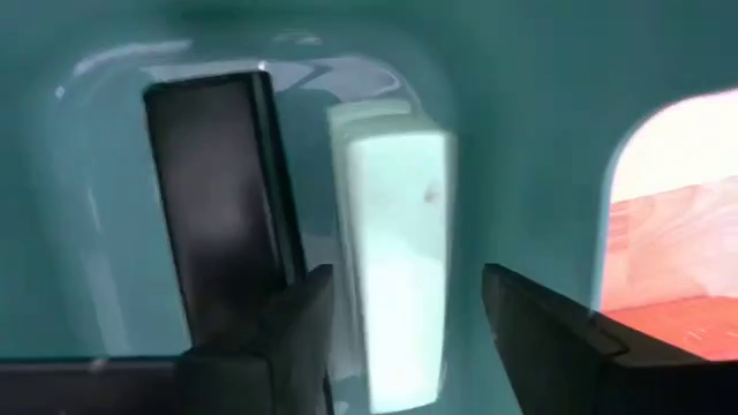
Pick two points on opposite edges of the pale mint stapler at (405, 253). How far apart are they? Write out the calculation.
True size ≈ 3.4 cm
Endpoints: (346, 259), (448, 250)
Size in pixels = √((448 - 346)² + (259 - 250)²) = 102 px
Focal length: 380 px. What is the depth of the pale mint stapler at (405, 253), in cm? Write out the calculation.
Distance from the camera = focal length · true size / size in pixels = 380 · 3.4 / 102 = 12.7 cm
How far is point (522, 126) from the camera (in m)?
0.12
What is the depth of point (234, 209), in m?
0.11
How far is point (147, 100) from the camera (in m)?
0.11
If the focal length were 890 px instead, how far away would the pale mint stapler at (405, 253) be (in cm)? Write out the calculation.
Distance from the camera = focal length · true size / size in pixels = 890 · 3.4 / 102 = 29.7 cm
